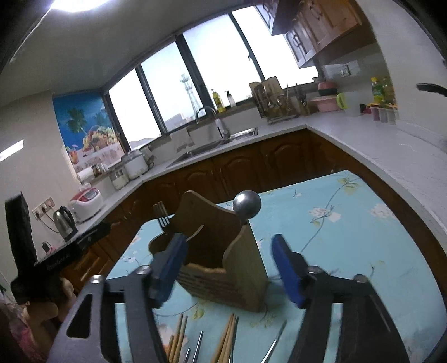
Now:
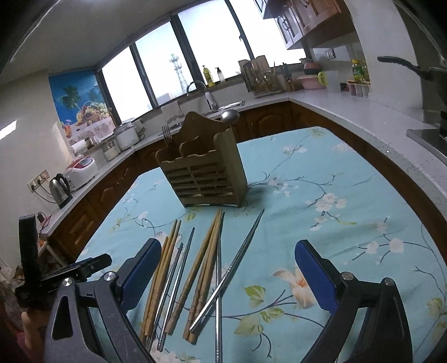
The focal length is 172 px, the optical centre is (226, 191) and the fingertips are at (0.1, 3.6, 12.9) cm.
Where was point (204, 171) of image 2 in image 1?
[212, 283]
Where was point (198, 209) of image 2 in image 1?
[207, 304]
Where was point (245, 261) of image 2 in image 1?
out of view
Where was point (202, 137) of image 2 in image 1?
[208, 226]
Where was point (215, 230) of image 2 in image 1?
[226, 343]
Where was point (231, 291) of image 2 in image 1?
out of view
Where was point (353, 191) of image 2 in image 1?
[396, 290]
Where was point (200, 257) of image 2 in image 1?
out of view
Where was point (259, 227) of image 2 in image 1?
[279, 347]
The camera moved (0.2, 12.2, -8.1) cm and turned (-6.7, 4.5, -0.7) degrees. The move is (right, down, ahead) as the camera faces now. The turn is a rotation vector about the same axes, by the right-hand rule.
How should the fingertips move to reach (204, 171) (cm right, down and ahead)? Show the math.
Same point in image 1: (212, 283)
Lens distortion: too large to triangulate
Estimated depth ≈ 28.0 cm
Right of the camera = (x - centre x) × depth / focal length = (204 - 226) × 28.0 / 172 = -3.6 cm
Down from the camera = (y - centre y) × depth / focal length = (171 - 191) × 28.0 / 172 = -3.3 cm
From the fingertips = (right, down, depth) - fingertips = (-3.6, -3.3, 28.0) - (0.1, 3.6, 12.9) = (-3.7, -6.9, 15.1) cm
Would closing now pinch that exact spot? no
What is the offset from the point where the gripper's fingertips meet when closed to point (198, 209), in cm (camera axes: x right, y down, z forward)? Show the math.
Same point in image 1: (207, 304)
Lens distortion: too large to triangulate
Estimated depth ≈ 33.3 cm
Right of the camera = (x - centre x) × depth / focal length = (198 - 226) × 33.3 / 172 = -5.4 cm
Down from the camera = (y - centre y) × depth / focal length = (209 - 191) × 33.3 / 172 = 3.5 cm
From the fingertips = (right, down, depth) - fingertips = (-5.4, 3.5, 33.3) - (0.1, 3.6, 12.9) = (-5.5, -0.1, 20.4) cm
Would closing now pinch that exact spot? no
